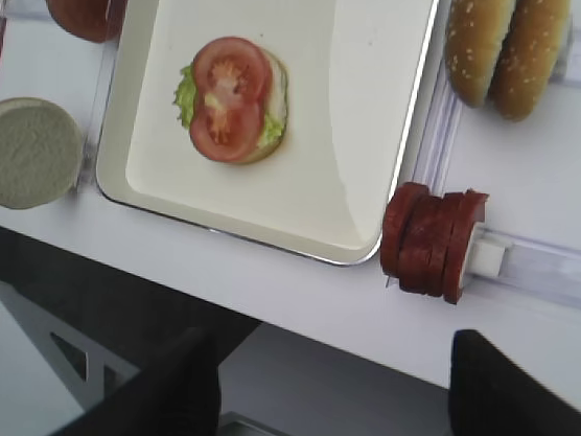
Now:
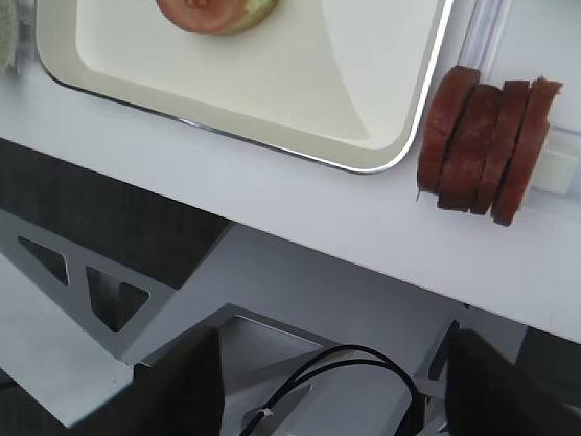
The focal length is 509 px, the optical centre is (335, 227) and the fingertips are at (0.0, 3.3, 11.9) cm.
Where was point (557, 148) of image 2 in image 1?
[488, 242]
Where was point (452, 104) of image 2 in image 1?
[402, 206]
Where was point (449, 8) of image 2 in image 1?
[404, 144]
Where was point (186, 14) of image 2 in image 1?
[213, 148]
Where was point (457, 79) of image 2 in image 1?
[405, 190]
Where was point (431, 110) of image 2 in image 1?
[387, 210]
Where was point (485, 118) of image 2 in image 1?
[428, 217]
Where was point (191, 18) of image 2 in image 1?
[216, 151]
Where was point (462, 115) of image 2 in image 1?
[411, 215]
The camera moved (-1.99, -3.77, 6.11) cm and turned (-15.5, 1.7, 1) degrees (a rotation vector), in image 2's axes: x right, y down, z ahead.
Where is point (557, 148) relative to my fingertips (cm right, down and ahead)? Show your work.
In image 1: (488, 242)
Lens distortion: small
Without the rotation = (488, 242) rotated by (15.5, -1.7, -1) degrees = (475, 100)
Shift in x = 475 − 557 = -82 px
Pixels from centre = 475 − 335 = 140 px
Depth = (focal length × move right − pixels from centre × move ahead) / shift = (509 × (-1.99) − 140 × 6.11) / (-82) = (-1012.91 − 855.4) / (-82) = -1868.31 / (-82) = 22.8 cm
Right of the camera = (x − centre x) × depth / focal length = (557 − 335) × 22.8 / 509 = 9.9 cm
Down from the camera = (y − centre y) × depth / focal length = (148 − 227) × 22.8 / 509 = -3.5 cm
From the fingertips = (right, down, depth) − fingertips = (9.9, -3.5, 22.8) − (0.0, 3.3, 11.9) = (9.9, -6.8, 10.9) cm
If I closed now, would that point be between the fingertips? no
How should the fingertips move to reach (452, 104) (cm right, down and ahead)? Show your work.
In image 1: (402, 206)
Lens distortion: small
Without the rotation = (402, 206) rotated by (15.5, -1.7, -1) degrees = (388, 62)
Shift in x = 388 − 452 = -64 px
Pixels from centre = 388 − 335 = 53 px
Depth = (focal length × move right − pixels from centre × move ahead) / shift = (509 × (-1.99) − 53 × 6.11) / (-64) = (-1012.91 − 323.83) / (-64) = -1336.74 / (-64) = 20.9 cm
Right of the camera = (x − centre x) × depth / focal length = (452 − 335) × 20.9 / 509 = 4.8 cm
Down from the camera = (y − centre y) × depth / focal length = (104 − 227) × 20.9 / 509 = -5.1 cm
From the fingertips = (right, down, depth) − fingertips = (4.8, -5.1, 20.9) − (0.0, 3.3, 11.9) = (4.8, -8.4, 9.0) cm
If I closed now, would that point be between the fingertips? no
